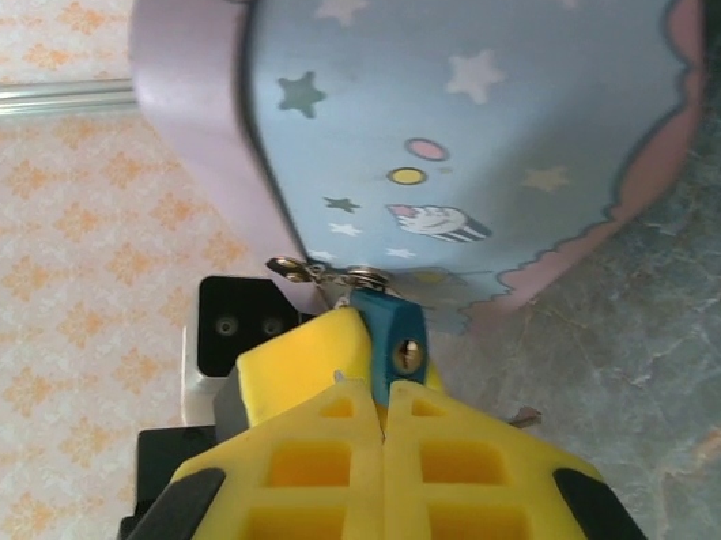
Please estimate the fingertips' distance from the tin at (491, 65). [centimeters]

It's 6.1 centimeters.

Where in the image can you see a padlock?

(393, 343)

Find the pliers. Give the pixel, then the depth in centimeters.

This photo doesn't show any pliers.

